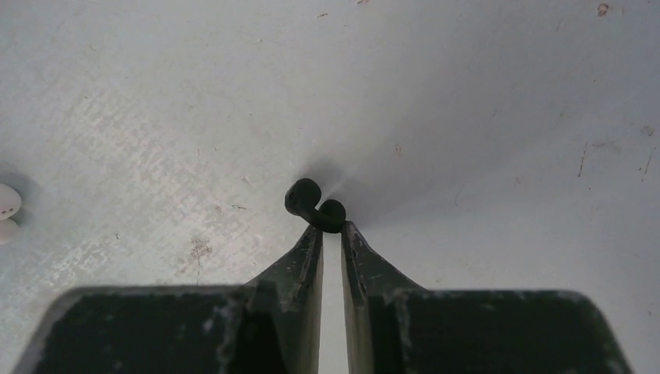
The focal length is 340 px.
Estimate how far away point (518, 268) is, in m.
0.16
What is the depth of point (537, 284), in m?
0.17
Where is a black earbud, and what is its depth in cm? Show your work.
Pixel: (326, 218)
Opposite edges: (288, 189), (344, 221)
Span in pixels = sqrt((344 - 288)**2 + (221 - 189)**2) = 64 px
True span ~ 2.8 cm
Depth = focal length * true span / span in pixels = 340 * 2.8 / 64 = 14.9 cm
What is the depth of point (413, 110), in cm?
13.2
